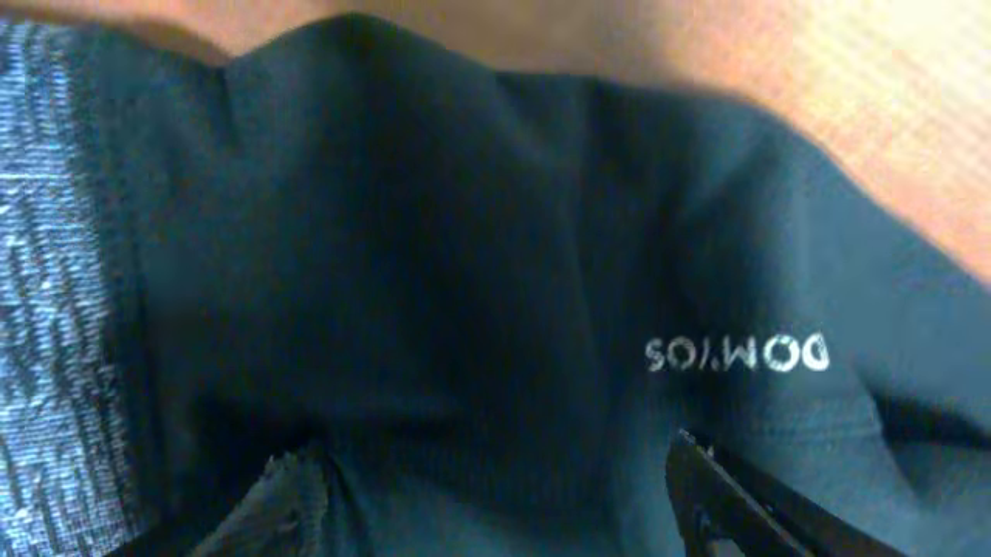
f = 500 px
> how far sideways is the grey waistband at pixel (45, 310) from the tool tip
7.6 cm left
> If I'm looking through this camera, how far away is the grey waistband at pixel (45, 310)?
8.4 cm
